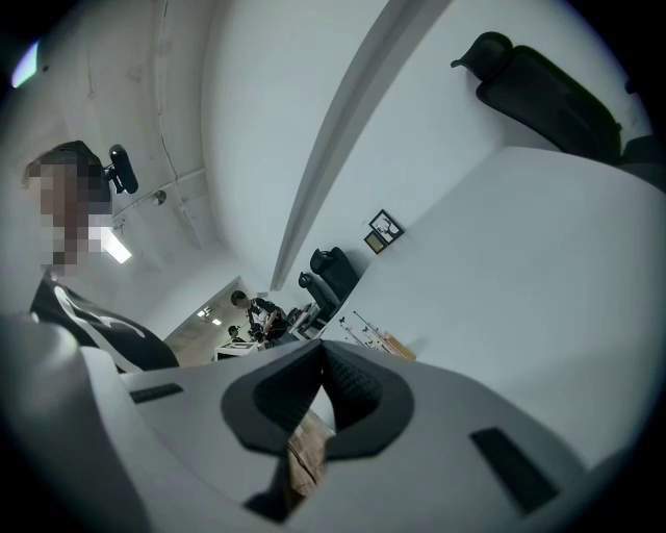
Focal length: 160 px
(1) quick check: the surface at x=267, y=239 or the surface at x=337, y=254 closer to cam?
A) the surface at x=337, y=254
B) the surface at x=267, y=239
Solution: A
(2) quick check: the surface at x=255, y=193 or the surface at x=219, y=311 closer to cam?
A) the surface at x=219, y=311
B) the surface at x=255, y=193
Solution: B
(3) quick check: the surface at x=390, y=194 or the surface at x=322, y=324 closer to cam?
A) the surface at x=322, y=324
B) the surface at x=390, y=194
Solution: B
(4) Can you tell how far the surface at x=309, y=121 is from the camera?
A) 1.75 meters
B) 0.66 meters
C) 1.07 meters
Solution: B
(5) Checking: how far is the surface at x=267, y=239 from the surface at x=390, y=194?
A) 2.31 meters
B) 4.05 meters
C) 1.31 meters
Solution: C
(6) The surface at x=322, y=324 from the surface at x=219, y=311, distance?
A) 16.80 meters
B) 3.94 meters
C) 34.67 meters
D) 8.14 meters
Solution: B
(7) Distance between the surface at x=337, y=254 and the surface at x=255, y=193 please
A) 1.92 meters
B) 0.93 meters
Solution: B
